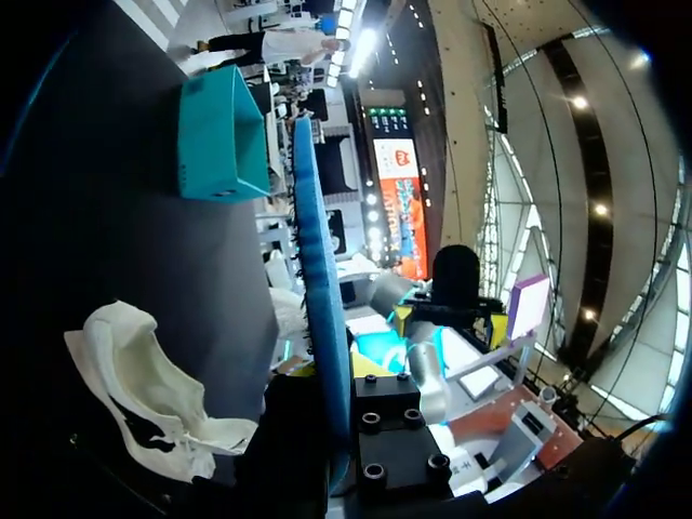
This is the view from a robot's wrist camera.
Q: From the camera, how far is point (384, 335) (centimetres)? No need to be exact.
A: Roughly 158 cm.
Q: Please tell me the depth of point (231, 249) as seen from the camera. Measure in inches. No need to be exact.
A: 26 in, roughly.
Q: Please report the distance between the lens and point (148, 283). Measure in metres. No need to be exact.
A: Roughly 0.26 m.
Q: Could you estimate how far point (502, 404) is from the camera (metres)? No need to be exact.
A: About 1.93 m from the camera.
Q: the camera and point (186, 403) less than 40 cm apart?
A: yes
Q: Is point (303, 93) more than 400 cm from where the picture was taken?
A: yes
